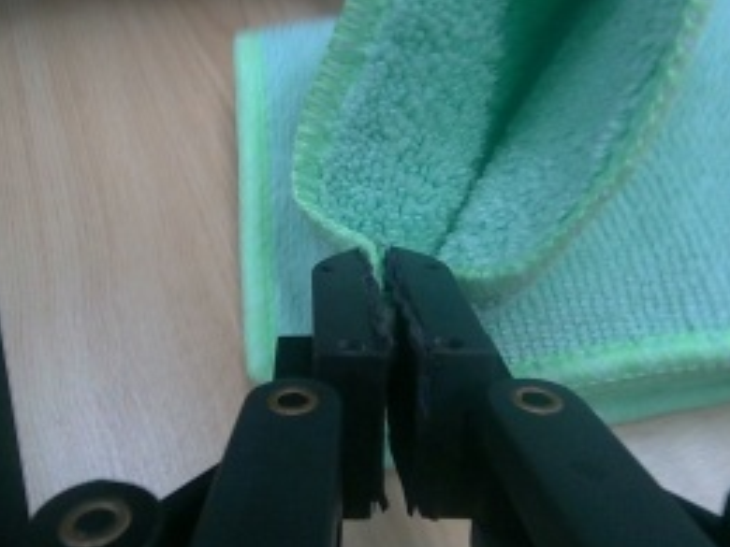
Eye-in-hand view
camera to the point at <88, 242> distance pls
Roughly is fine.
That's 7 in.

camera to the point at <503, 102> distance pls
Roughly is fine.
That's 6 in.

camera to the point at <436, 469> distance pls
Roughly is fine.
That's 3 in.

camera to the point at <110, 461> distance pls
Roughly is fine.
That's 6 in.

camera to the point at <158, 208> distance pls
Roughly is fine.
That's 7 in.

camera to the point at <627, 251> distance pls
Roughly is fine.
That's 6 in.

